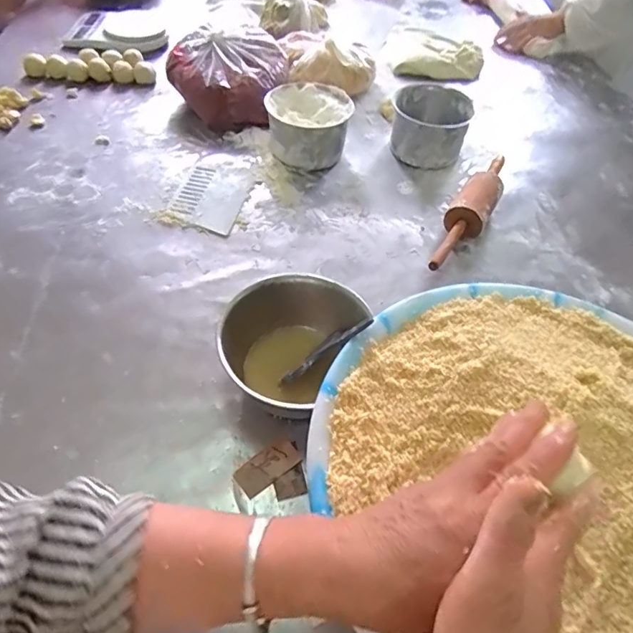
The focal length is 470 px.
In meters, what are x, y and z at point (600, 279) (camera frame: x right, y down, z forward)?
(0.476, -0.061, 0.789)

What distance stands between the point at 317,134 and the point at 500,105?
0.515 meters

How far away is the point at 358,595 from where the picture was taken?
0.252m

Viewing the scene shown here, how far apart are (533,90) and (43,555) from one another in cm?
124.7

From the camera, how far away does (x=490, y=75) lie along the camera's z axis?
3.568 feet

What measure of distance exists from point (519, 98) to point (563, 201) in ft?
1.010

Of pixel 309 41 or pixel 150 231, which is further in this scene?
pixel 309 41

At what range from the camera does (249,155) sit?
2.763 ft

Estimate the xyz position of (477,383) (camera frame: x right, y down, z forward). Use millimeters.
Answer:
(149, 62, 436)

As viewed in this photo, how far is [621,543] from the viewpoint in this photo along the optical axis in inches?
14.11

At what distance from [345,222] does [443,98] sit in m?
0.330

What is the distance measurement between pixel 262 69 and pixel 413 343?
66.0cm

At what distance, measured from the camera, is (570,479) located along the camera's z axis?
0.936 feet

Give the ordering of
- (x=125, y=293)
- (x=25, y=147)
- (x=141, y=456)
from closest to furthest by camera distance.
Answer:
1. (x=141, y=456)
2. (x=125, y=293)
3. (x=25, y=147)

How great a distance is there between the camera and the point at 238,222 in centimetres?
74.0

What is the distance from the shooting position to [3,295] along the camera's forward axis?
0.639m

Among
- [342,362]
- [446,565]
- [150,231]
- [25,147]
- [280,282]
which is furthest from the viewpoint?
[25,147]

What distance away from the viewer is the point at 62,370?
56.9cm

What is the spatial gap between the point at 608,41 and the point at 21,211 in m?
1.500

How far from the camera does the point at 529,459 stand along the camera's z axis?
0.282 m

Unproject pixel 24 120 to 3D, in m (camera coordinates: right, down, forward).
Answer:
(-0.533, -0.358, 0.857)

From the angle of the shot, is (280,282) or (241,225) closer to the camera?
(280,282)

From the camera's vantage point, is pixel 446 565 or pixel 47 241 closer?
pixel 446 565
